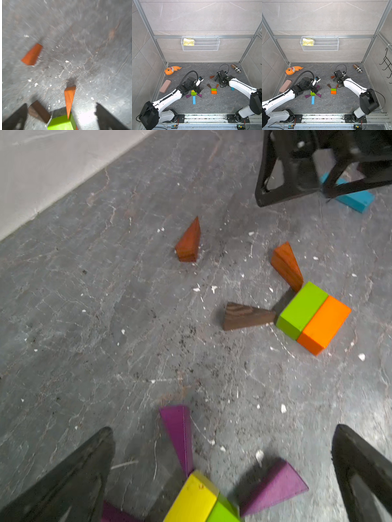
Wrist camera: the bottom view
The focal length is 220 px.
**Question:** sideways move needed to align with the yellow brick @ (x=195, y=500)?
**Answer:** left by 2.4 centimetres

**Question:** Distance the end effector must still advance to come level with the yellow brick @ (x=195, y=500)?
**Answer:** 3.9 centimetres

